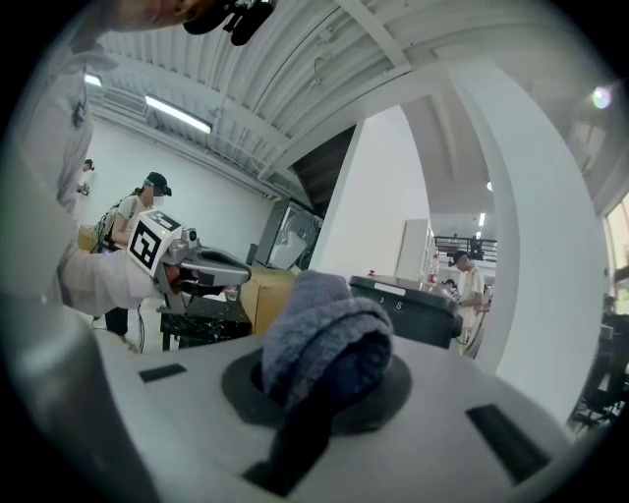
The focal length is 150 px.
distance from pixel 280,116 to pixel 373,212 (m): 1.67
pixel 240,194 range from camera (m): 2.77
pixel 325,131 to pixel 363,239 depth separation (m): 0.21
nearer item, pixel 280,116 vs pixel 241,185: pixel 280,116
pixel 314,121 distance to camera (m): 1.21
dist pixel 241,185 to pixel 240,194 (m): 0.19
